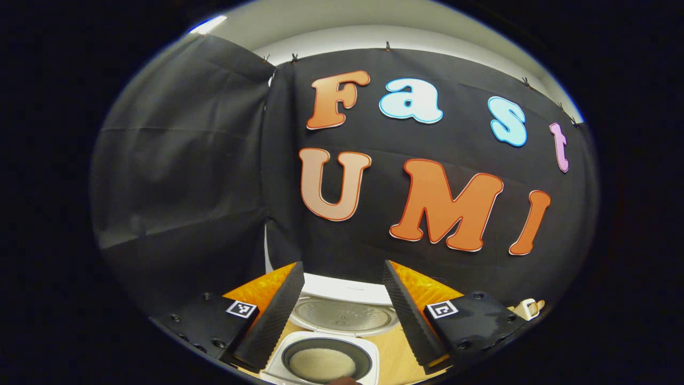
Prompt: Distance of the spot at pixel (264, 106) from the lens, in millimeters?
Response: The depth of the spot at pixel (264, 106) is 788 millimeters.

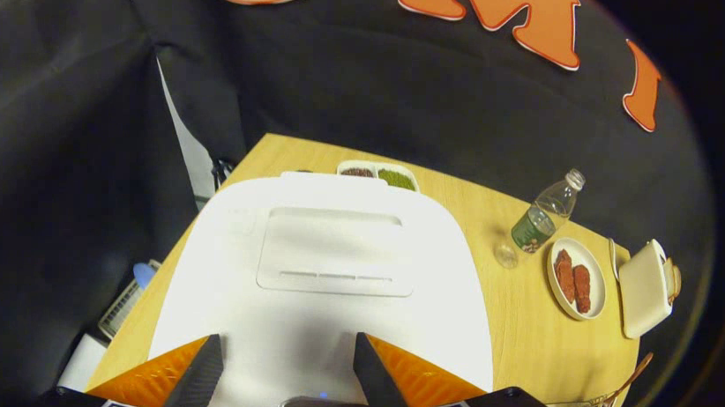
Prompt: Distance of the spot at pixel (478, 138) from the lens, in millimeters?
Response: The depth of the spot at pixel (478, 138) is 569 millimeters.

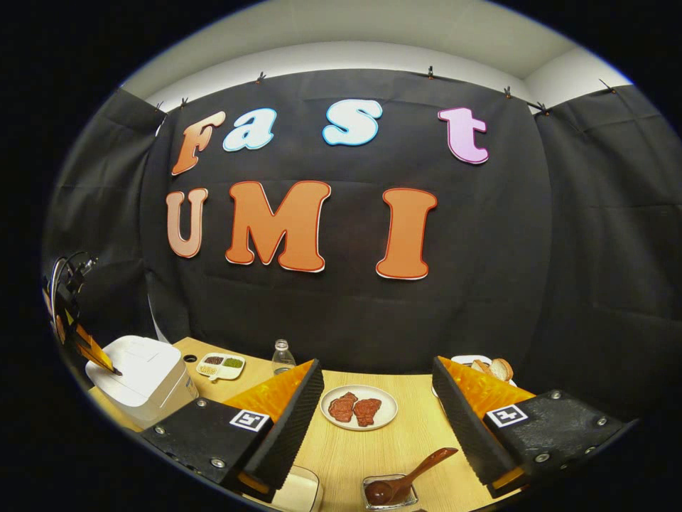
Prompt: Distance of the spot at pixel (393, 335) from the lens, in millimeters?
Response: The depth of the spot at pixel (393, 335) is 669 millimeters.

